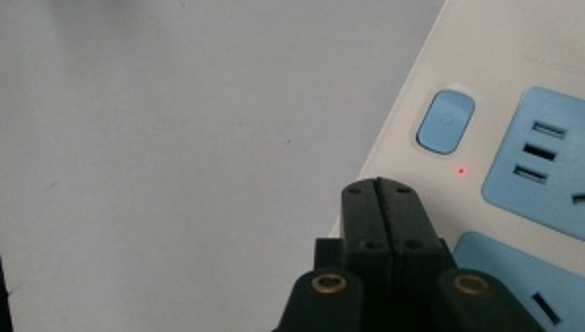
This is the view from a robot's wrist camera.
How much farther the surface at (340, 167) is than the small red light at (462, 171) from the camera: four centimetres.
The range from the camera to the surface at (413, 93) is twelve centimetres.
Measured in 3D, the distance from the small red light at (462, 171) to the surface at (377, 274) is five centimetres.
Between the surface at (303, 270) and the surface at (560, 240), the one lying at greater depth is the surface at (303, 270).
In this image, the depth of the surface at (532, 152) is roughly ten centimetres.
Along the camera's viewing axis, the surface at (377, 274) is seven centimetres out.
